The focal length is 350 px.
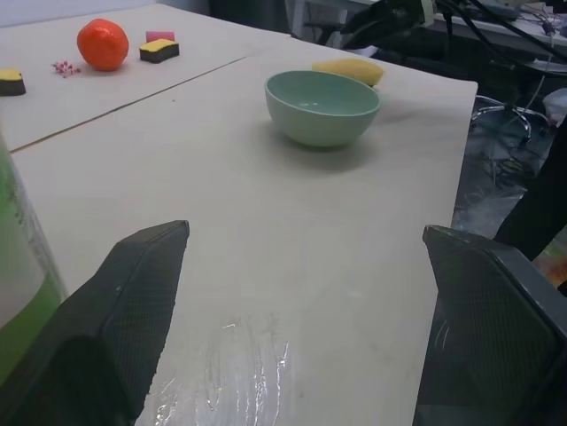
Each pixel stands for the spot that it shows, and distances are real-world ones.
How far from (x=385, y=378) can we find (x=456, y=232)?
14.0cm

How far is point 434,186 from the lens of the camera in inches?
14.05

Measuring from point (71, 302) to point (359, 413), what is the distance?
170mm

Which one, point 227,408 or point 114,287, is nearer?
point 114,287

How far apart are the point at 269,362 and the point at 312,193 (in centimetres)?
17.0

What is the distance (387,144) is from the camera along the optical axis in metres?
0.414

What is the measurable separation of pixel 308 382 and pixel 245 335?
0.046 m

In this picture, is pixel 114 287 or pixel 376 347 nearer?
pixel 114 287

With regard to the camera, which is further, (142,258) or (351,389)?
(351,389)

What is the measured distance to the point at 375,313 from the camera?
0.235m

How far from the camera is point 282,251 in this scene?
0.884ft

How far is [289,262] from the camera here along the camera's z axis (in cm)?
26.1

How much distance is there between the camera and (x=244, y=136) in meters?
0.400

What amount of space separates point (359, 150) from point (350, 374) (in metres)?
0.261

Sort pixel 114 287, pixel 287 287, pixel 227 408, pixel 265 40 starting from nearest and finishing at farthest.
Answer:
pixel 114 287
pixel 227 408
pixel 287 287
pixel 265 40

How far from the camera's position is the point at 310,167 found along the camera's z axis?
36.1cm

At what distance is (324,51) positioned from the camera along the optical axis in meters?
0.729

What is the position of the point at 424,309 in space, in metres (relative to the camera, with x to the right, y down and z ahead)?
(0.098, 0.066, 0.241)

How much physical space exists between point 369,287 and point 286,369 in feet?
0.288

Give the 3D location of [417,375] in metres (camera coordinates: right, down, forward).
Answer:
(0.079, 0.094, 0.203)

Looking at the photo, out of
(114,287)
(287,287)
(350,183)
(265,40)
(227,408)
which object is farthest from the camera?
(265,40)

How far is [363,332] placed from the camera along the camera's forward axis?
222mm

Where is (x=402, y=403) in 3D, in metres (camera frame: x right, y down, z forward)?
(0.065, 0.103, 0.189)
